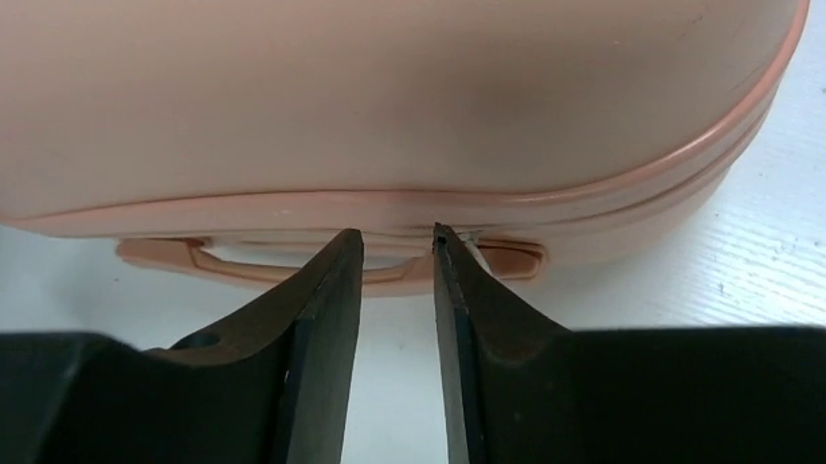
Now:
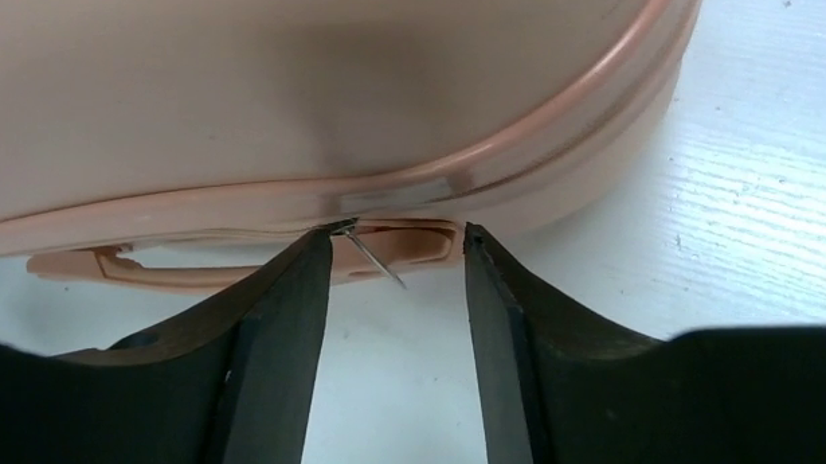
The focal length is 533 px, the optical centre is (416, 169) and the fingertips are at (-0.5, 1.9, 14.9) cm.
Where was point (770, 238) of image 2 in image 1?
[805, 293]
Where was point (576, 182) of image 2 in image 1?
[644, 226]
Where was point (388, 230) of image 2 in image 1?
[486, 248]
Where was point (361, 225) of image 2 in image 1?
[473, 237]
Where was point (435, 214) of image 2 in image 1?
[532, 236]
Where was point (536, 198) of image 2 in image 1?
[613, 234]
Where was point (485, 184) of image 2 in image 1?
[584, 216]
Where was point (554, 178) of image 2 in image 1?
[634, 219]
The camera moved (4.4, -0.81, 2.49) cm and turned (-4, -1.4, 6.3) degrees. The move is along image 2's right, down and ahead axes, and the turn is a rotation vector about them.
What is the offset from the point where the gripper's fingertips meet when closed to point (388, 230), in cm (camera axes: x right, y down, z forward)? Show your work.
In image 1: (486, 248)
Lens distortion: small
Corrected for the turn = (486, 248) rotated by (4, 1.4, -6.3) degrees = (505, 202)
Disparity in x = 505 − 388 = 117 px
Pixels from centre = 505 − 416 = 89 px
Depth = (focal length × move right − pixels from centre × move ahead) / disparity = (533 × 4.4 − 89 × 2.49) / 117 = (2345.2 − 221.61) / 117 = 2123.59 / 117 = 18.2 cm
Right of the camera = (x − centre x) × depth / focal length = (388 − 416) × 18.2 / 533 = -1.0 cm
Down from the camera = (y − centre y) × depth / focal length = (230 − 169) × 18.2 / 533 = 2.1 cm
From the fingertips = (right, down, depth) − fingertips = (-1.0, 2.1, 18.2) − (-0.5, 1.9, 14.9) = (-0.5, 0.2, 3.3) cm
If I closed now, would that point be between the fingertips? no
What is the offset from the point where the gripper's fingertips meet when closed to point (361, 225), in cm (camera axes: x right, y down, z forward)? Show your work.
In image 1: (473, 237)
Lens distortion: small
Corrected for the turn = (473, 237) rotated by (4, 1.4, -6.3) degrees = (491, 192)
Disparity in x = 491 − 361 = 130 px
Pixels from centre = 491 − 416 = 75 px
Depth = (focal length × move right − pixels from centre × move ahead) / disparity = (533 × 4.4 − 75 × 2.49) / 130 = (2345.2 − 186.75) / 130 = 2158.45 / 130 = 16.6 cm
Right of the camera = (x − centre x) × depth / focal length = (361 − 416) × 16.6 / 533 = -1.7 cm
Down from the camera = (y − centre y) × depth / focal length = (225 − 169) × 16.6 / 533 = 1.7 cm
From the fingertips = (right, down, depth) − fingertips = (-1.7, 1.7, 16.6) − (-0.5, 1.9, 14.9) = (-1.2, -0.2, 1.7) cm
If I closed now, would that point be between the fingertips? maybe
